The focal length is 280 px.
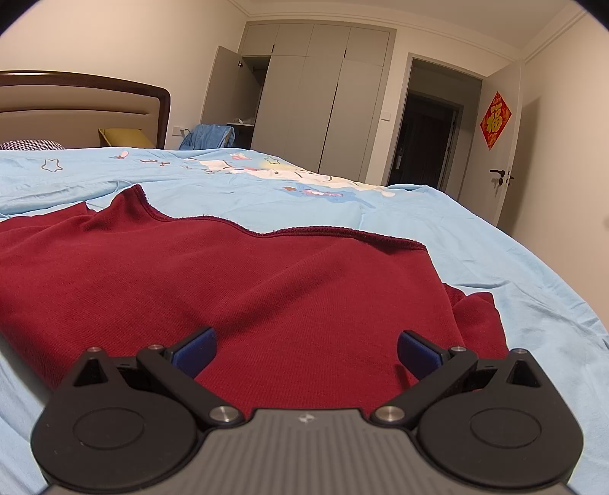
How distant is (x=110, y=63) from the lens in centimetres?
129.2

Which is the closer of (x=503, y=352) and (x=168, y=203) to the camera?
(x=503, y=352)

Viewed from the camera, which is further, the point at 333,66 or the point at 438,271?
the point at 333,66

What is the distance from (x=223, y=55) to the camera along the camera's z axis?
7.934 ft

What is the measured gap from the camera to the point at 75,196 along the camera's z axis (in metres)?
0.336

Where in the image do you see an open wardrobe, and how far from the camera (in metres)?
(304,95), 2.607 metres

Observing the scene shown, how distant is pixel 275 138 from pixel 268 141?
0.083 metres

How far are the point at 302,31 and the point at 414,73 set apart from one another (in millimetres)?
1586

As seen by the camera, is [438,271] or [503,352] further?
[438,271]

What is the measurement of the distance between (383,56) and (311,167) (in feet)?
4.907

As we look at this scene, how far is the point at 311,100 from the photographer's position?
2610 mm

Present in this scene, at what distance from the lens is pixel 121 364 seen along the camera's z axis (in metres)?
0.075

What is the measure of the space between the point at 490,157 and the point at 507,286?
2300mm

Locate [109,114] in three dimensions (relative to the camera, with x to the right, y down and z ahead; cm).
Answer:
(-138.8, -104.1, 136.7)

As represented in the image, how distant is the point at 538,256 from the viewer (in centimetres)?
160.4

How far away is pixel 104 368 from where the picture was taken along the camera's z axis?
6.6cm

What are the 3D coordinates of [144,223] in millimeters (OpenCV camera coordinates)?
(-198, -49, 293)

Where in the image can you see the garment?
(266,289)

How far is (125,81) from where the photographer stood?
137.2 cm
